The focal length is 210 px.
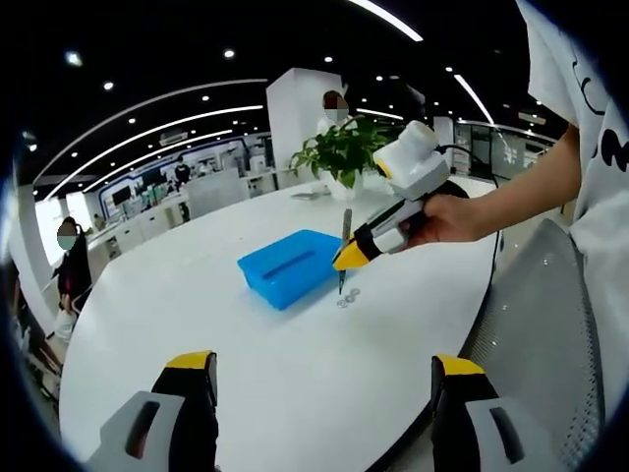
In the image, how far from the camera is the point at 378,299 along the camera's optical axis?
307mm

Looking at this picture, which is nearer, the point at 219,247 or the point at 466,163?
the point at 219,247

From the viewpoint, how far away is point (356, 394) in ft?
0.588

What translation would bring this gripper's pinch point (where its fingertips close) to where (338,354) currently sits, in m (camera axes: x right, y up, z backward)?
(0.011, -0.060, -0.114)

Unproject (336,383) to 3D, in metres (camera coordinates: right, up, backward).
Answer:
(0.011, -0.138, -0.195)

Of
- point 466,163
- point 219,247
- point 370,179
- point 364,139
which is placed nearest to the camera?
point 219,247

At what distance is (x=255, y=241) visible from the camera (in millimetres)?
553

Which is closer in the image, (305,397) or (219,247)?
(305,397)

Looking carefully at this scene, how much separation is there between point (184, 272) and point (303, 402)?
44.5 cm

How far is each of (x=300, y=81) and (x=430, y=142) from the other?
3.450m

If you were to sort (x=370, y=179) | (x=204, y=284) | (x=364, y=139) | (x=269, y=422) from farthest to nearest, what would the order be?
(x=370, y=179)
(x=364, y=139)
(x=204, y=284)
(x=269, y=422)

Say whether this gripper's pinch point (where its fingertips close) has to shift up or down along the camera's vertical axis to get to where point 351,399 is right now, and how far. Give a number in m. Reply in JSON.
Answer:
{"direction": "down", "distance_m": 0.089}

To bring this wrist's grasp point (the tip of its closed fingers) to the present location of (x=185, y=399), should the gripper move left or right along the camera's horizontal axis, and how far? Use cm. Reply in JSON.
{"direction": "left", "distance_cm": 5.8}

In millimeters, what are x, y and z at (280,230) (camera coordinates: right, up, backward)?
(-136, 74, -600)

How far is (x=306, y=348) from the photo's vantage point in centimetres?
24.1

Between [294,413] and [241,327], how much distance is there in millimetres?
157

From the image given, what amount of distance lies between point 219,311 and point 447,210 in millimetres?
369

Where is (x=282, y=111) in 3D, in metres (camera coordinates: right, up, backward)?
(-0.741, 2.421, -2.824)

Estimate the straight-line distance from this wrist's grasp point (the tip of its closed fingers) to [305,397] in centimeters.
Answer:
11.6

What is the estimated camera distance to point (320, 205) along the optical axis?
798mm

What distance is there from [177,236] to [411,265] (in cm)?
87.4

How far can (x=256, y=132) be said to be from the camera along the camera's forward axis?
4.755 metres

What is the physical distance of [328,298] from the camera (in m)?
0.322

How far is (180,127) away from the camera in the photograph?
3460 millimetres

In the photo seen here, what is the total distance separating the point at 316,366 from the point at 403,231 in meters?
0.184

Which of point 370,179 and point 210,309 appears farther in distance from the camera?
point 370,179

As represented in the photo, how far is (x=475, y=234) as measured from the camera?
207 mm
